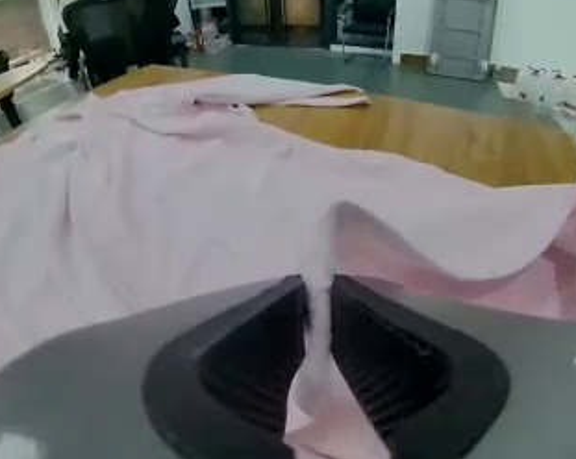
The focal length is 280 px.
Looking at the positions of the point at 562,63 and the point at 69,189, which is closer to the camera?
the point at 69,189

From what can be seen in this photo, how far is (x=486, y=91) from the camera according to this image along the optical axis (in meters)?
2.082

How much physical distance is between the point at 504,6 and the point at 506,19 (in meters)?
0.134

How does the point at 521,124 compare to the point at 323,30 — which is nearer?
the point at 521,124

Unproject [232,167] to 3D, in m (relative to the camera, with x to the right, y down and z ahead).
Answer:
(-0.062, -0.067, 0.302)

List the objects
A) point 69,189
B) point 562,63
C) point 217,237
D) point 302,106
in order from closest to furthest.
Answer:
1. point 217,237
2. point 69,189
3. point 302,106
4. point 562,63

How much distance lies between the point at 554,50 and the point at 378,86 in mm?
1942

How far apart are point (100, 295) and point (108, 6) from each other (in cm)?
134.0

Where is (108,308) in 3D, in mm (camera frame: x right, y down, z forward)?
(-131, 64, 197)

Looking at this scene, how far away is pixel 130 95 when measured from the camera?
45.1 cm

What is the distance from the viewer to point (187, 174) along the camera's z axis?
0.978ft

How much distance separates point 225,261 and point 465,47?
10.375 feet

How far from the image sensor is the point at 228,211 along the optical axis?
0.258 m

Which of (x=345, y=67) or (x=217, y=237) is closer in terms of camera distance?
(x=217, y=237)

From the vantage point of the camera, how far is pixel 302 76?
8.429ft

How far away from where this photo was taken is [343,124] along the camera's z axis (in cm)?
36.3

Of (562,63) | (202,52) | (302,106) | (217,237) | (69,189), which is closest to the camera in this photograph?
(217,237)

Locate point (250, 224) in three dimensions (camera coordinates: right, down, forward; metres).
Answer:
(-0.032, -0.004, 0.247)

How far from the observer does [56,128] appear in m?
0.423

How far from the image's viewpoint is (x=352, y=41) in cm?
279.4

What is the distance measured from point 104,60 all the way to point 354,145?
1404 millimetres

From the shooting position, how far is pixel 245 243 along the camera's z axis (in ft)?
0.770

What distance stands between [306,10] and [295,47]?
1.813 ft
